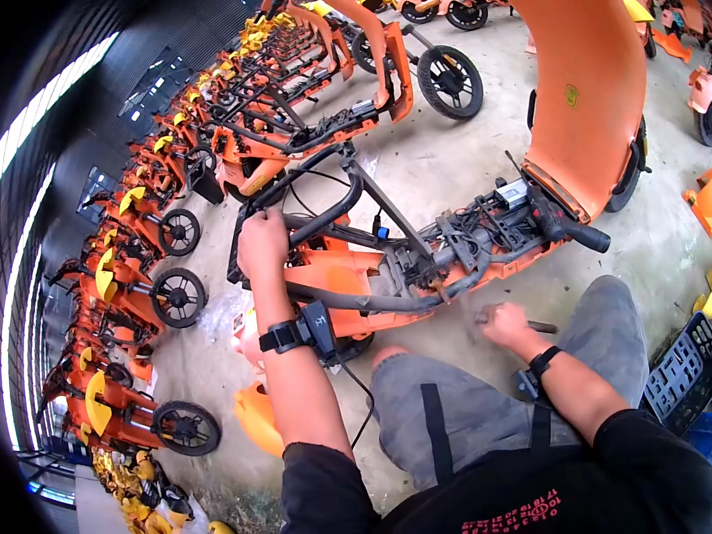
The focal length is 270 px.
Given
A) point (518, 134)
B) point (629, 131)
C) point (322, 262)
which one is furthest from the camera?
point (518, 134)

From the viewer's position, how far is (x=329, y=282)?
636 mm

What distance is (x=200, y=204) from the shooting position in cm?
226.7

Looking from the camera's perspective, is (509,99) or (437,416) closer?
(437,416)

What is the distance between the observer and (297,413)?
0.28 metres

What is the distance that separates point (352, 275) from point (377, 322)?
0.14m

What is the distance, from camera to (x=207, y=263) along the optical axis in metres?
1.58

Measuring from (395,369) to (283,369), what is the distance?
0.33 m

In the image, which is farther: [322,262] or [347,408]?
[347,408]

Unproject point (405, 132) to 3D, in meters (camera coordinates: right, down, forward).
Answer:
(0.222, -0.651, 1.195)

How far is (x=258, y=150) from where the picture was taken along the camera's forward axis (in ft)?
3.96

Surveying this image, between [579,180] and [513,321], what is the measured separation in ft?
1.22

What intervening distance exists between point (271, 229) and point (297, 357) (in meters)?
0.17

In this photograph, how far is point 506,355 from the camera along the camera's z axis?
69.8 cm

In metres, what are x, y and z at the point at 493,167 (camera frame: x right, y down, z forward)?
(0.514, -0.387, 0.901)

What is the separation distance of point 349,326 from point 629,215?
3.171 ft

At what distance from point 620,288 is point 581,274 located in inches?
11.73

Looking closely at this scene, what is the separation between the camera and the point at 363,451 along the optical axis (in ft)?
2.41

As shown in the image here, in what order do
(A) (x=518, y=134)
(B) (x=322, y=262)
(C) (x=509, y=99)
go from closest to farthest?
(B) (x=322, y=262)
(A) (x=518, y=134)
(C) (x=509, y=99)

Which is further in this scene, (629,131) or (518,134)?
(518,134)

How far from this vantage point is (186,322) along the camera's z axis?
1447mm

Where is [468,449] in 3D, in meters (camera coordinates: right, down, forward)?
(0.184, 0.319, 0.368)

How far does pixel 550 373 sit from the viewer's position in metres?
0.35
